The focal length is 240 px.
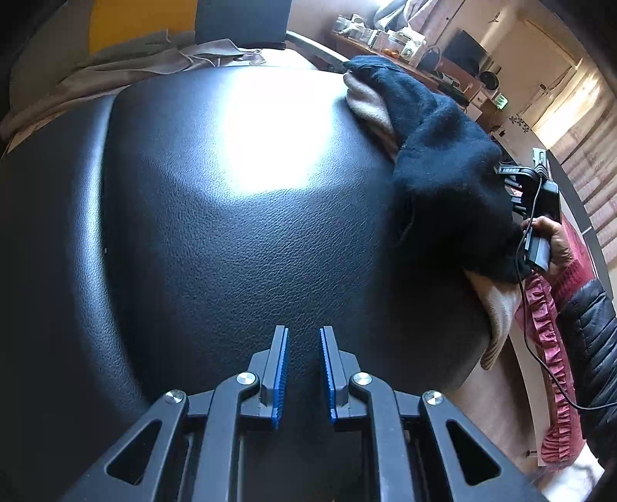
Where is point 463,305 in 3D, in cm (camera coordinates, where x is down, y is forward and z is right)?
(3.5, 18.4, 15.1)

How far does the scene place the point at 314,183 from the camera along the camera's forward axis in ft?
0.618

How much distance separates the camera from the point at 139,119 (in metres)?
0.176

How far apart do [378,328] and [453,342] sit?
0.081 m

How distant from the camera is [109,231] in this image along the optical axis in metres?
0.123

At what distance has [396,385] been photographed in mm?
137

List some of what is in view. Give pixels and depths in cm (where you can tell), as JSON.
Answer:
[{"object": "black garment", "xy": [443, 167]}, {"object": "black leather seat", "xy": [239, 216], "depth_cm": 15.5}]

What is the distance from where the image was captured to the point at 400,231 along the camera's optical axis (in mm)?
192

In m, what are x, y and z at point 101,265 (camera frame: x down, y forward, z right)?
(-0.001, 0.113, -0.131)

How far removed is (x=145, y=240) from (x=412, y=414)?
0.554 feet

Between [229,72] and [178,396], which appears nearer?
[178,396]

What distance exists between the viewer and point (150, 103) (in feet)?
0.634

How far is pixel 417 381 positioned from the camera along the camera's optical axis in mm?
143

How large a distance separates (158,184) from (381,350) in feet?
0.656

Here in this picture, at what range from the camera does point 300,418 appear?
114 mm

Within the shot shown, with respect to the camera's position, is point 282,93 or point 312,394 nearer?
point 312,394

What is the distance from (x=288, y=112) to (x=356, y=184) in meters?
0.130

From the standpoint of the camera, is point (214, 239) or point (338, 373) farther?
point (214, 239)
